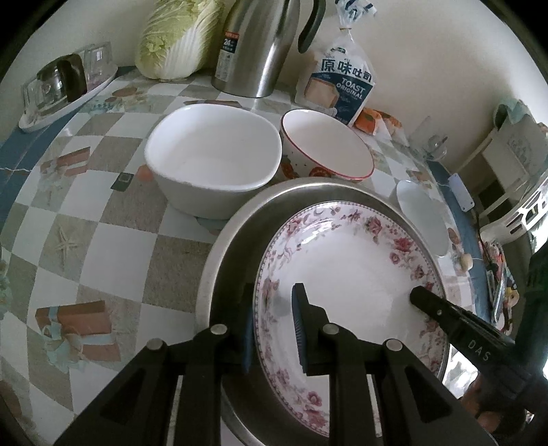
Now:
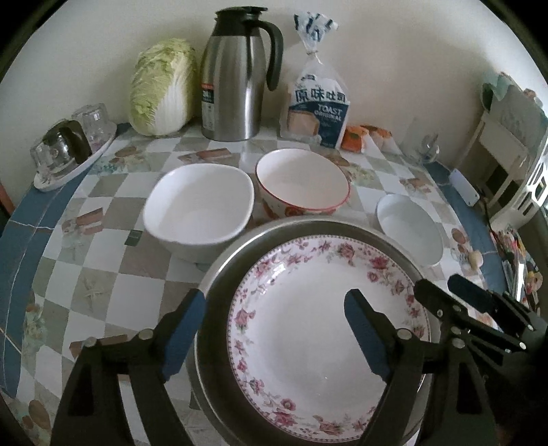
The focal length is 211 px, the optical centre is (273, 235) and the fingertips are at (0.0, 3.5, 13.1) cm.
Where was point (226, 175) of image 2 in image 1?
[249, 122]
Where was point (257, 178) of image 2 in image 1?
[283, 132]
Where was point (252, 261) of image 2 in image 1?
[284, 217]
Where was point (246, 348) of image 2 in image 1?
[269, 328]
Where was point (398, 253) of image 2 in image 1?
[418, 238]
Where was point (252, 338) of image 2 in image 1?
[275, 316]
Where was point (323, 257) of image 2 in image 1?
[350, 227]
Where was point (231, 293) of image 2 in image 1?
[257, 254]
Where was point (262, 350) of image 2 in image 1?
[285, 332]
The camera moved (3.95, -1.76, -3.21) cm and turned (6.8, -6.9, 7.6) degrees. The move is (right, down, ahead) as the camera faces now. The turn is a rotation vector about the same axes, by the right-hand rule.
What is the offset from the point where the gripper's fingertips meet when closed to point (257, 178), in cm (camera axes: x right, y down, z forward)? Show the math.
Same point in image 1: (283, 132)
Lens distortion: small
Corrected for the turn = (283, 132) rotated by (-6.8, 6.9, -7.6) degrees = (296, 159)
Shift in x = 296 − 257 = 39 px
Pixels from centre = 296 − 273 = 23 px
Depth = (focal length × move right − pixels from centre × move ahead) / shift = (211 × 3.95 − 23 × (-3.21)) / 39 = (833.45 − (-73.83)) / 39 = 907.28 / 39 = 23.3 cm
Right of the camera ≈ -1.8 cm
Down from the camera ≈ -6.5 cm
Offset = (right, down, depth) − fingertips = (-1.8, -6.5, 23.3) − (0.0, 3.5, 13.1) = (-1.8, -10.0, 10.2) cm
Between the fingers? no
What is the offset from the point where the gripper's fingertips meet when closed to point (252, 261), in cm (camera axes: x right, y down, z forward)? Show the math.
Same point in image 1: (284, 217)
Lens distortion: small
Corrected for the turn = (284, 217) rotated by (-6.8, 6.9, -7.6) degrees = (309, 239)
Shift in x = 309 − 252 = 57 px
Pixels from centre = 309 − 273 = 36 px
Depth = (focal length × move right − pixels from centre × move ahead) / shift = (211 × 3.95 − 36 × (-3.21)) / 57 = (833.45 − (-115.56)) / 57 = 949.01 / 57 = 16.6 cm
Right of the camera = (x − centre x) × depth / focal length = (252 − 273) × 16.6 / 211 = -1.7 cm
Down from the camera = (y − centre y) × depth / focal length = (261 − 235) × 16.6 / 211 = 2.0 cm
Offset = (right, down, depth) − fingertips = (-1.7, 2.0, 16.6) − (0.0, 3.5, 13.1) = (-1.7, -1.5, 3.5) cm
Between the fingers? no
